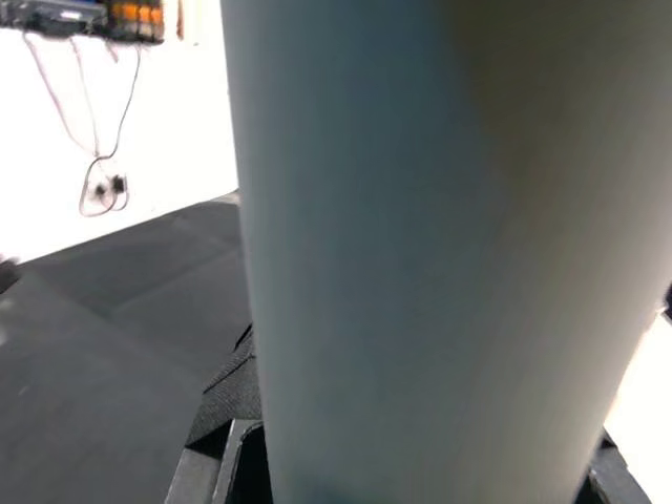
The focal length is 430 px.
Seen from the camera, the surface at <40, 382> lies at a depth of 34.5 centimetres.
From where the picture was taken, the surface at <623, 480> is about 6.3 centimetres away.
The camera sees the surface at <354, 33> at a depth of 3.8 centimetres.
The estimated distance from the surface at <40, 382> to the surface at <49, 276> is 16.7 centimetres.
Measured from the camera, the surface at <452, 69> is 3.8 centimetres away.
